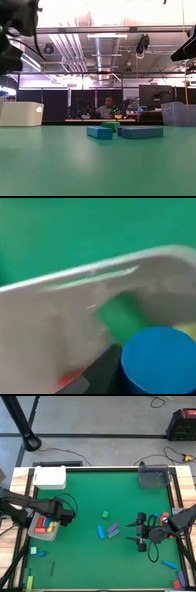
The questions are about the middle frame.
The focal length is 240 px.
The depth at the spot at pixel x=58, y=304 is 20.8cm.
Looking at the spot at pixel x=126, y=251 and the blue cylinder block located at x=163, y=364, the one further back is the spot at pixel x=126, y=251.
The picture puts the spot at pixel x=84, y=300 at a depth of 20.0cm.
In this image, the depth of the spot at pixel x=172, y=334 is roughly 8.7cm.
